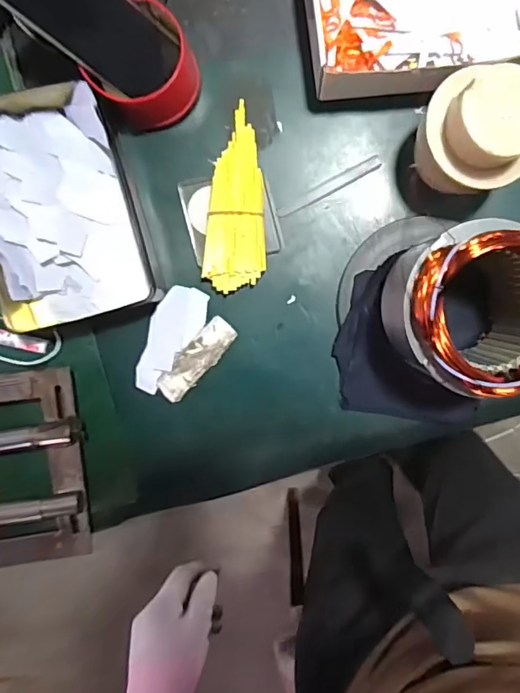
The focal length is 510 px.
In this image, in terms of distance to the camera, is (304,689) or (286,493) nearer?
(304,689)

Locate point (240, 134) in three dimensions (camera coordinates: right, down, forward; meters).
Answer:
(-0.018, -0.229, 0.545)

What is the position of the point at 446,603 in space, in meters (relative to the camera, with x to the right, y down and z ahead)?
(0.152, 0.206, 0.402)

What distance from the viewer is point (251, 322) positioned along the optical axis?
578 mm

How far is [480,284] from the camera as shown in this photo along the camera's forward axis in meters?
0.538

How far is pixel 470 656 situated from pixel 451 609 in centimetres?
3.2

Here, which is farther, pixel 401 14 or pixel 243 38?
pixel 243 38

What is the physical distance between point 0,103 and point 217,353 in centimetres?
32.6

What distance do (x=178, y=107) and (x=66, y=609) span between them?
1.523 metres

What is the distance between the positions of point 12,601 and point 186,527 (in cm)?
59.6

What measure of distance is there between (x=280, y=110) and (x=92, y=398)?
14.79 inches

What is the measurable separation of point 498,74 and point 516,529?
52.3cm

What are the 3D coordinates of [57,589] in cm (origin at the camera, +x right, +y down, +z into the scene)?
(-55.6, 68.4, 160.9)

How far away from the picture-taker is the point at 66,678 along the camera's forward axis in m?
1.604

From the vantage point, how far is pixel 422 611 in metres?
0.402

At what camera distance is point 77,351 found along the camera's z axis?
0.581 m

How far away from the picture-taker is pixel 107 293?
1.853 feet

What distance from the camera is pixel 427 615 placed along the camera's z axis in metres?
0.398

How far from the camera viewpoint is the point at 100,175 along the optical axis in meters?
0.541

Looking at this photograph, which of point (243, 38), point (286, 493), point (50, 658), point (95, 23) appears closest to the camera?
point (95, 23)

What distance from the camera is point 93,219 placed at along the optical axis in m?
0.542

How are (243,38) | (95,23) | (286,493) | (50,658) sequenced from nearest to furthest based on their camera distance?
(95,23)
(243,38)
(286,493)
(50,658)
